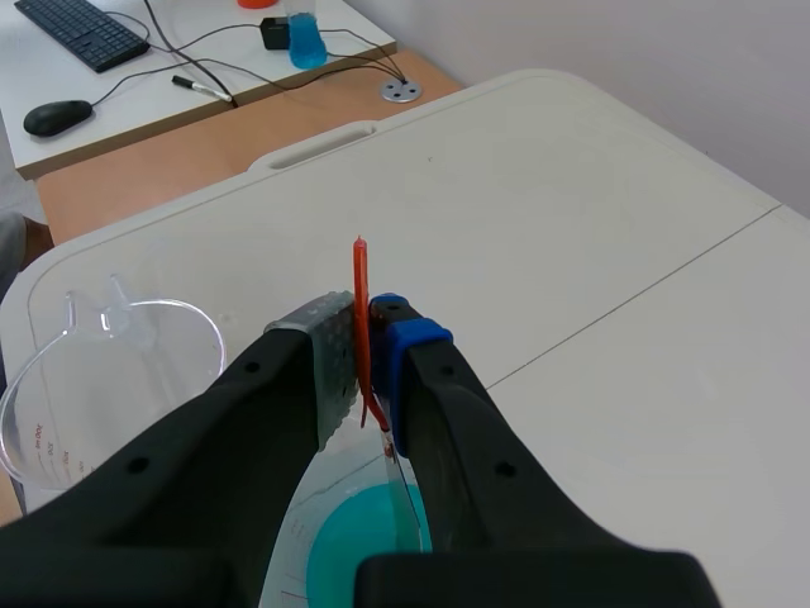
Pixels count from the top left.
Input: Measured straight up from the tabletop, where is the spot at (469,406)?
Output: Its height is 204 millimetres.
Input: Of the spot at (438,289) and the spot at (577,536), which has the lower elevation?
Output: The spot at (438,289) is lower.
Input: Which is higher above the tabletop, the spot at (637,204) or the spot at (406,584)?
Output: It's the spot at (406,584).
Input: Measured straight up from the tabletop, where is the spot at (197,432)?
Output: It's 209 millimetres up.
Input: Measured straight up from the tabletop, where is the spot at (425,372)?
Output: It's 197 millimetres up.
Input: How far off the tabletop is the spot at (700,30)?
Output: It's 22 millimetres up.
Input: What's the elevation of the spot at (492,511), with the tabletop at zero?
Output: It's 216 millimetres up.
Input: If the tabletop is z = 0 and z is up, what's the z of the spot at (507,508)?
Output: Its height is 215 millimetres.
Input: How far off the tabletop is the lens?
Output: The camera is at 278 millimetres.
